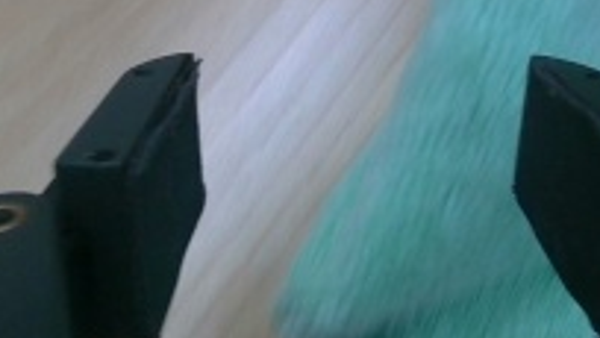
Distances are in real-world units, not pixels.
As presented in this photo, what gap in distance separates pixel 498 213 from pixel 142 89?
10.0 cm

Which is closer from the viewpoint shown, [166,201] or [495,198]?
[166,201]

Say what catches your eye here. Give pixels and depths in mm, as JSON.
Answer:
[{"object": "cloth", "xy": [492, 245], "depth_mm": 158}]

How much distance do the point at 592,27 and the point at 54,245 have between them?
0.538 feet

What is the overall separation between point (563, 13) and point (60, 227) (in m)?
0.155

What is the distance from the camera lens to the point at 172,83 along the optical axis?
0.097 metres

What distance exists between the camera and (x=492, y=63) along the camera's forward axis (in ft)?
0.563

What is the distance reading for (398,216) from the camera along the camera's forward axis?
157mm

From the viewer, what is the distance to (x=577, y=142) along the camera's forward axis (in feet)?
0.292

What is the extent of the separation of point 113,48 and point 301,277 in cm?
8.2

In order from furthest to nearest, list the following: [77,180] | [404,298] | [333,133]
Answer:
[333,133], [404,298], [77,180]

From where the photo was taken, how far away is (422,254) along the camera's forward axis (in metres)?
0.154

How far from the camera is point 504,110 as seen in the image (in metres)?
0.168

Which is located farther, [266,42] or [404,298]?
[266,42]

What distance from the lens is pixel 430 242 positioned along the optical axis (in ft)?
0.508

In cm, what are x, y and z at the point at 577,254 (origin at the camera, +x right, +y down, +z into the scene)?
(4.0, 1.2, 9.1)

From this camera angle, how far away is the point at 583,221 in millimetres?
89

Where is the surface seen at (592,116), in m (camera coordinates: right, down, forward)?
(0.040, -0.007, 0.086)
